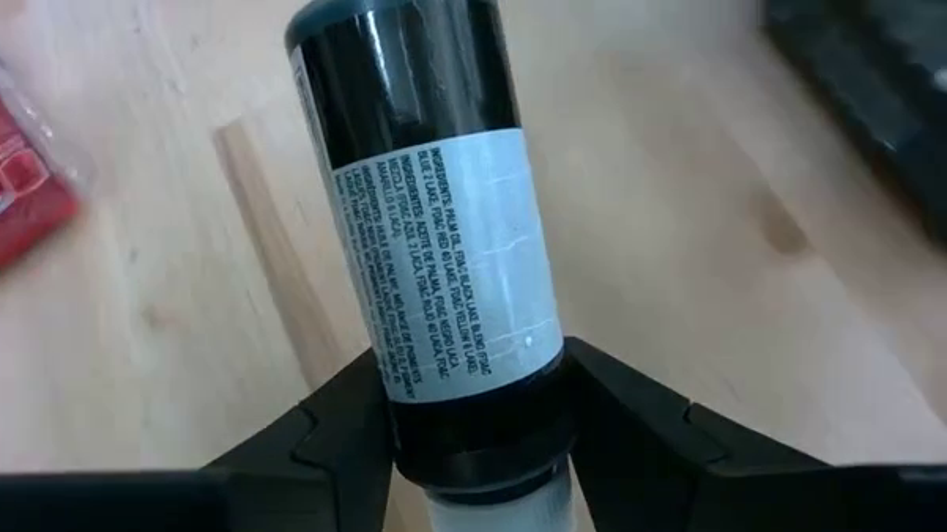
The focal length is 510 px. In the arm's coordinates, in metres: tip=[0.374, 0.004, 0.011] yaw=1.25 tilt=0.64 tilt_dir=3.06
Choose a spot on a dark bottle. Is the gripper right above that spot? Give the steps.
Dark bottle: at (429, 205)
Where the gripper would land: (490, 366)
Error right in the image ≈ -0.004 m
Error up in the image ≈ 0.020 m
Image right, in the arm's axes = (cos(yaw), sin(yaw)) = (cos(1.25), sin(1.25)) = (0.315, 0.949)
Image up, in the arm's axes = (-sin(yaw), cos(yaw)) = (-0.949, 0.315)
Move = error right × image right + error up × image up = -0.004 × (0.315, 0.949) + 0.020 × (-0.949, 0.315) = (-0.020, 0.003) m
Goal = tip + move = (0.374, 0.004) + (-0.020, 0.003) = (0.354, 0.007) m
Length of the move = √((-0.020)² + 0.003²) = 0.02022 m
Lined up (within 0.02 m)? 0.02022 ≥ 0.02, so no
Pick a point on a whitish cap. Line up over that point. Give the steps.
Whitish cap: at (481, 528)
Where the gripper would land: (490, 366)
Error right in the image ≈ -0.001 m
Error up in the image ≈ -0.029 m
Image right, in the arm's axes = (cos(yaw), sin(yaw)) = (cos(1.25), sin(1.25)) = (0.315, 0.949)
Image up, in the arm's axes = (-sin(yaw), cos(yaw)) = (-0.949, 0.315)
Move = error right × image right + error up × image up = -0.001 × (0.315, 0.949) + (-0.029) × (-0.949, 0.315) = (0.027, -0.010) m
Goal = tip + move = (0.374, 0.004) + (0.027, -0.010) = (0.401, -0.006) m
Length of the move = √(0.027² + (-0.010)²) = 0.029 m
Lined up to begin with (within 0.02 m)? 0.029 ≥ 0.02, so no
